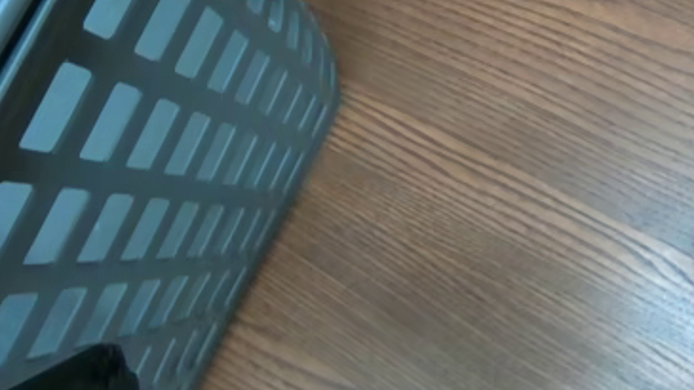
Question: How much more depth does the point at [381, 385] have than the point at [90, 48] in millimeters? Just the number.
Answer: 208

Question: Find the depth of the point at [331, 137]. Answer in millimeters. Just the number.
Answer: 409

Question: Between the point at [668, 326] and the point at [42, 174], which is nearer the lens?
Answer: point at [42, 174]

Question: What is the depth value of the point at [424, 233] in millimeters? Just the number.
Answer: 381

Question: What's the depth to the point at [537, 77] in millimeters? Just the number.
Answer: 366

